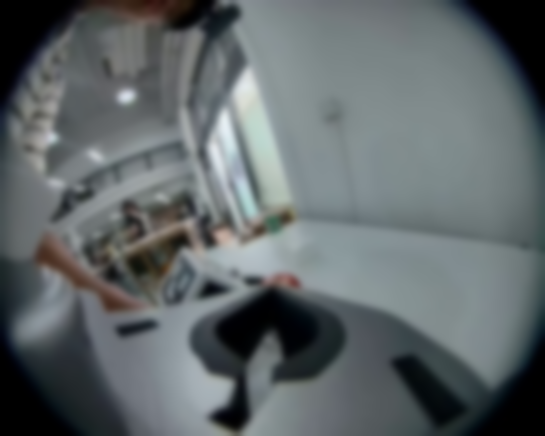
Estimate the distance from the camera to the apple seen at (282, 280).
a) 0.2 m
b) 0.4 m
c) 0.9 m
a)

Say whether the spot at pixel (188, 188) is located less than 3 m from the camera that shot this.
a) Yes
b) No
b)

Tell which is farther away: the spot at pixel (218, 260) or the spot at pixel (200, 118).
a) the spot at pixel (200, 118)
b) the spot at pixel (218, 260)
a)

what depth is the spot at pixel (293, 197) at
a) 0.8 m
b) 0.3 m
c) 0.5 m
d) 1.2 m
a)

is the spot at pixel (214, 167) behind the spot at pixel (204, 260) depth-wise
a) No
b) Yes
b)

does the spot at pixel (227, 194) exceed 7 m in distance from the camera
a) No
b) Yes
a)

